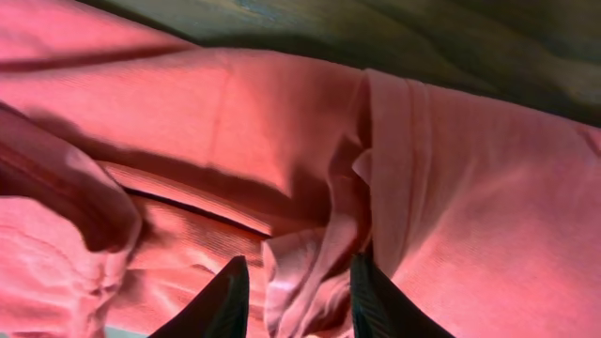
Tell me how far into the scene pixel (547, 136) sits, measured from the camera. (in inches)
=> about 4.9 inches
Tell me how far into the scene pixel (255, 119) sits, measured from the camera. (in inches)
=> about 5.1 inches
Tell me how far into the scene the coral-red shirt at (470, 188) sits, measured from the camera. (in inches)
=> about 5.0 inches
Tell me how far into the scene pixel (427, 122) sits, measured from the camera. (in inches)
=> about 4.7 inches
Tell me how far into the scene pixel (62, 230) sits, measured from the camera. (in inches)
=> about 5.3 inches
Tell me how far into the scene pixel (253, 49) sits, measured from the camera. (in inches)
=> about 4.8 inches
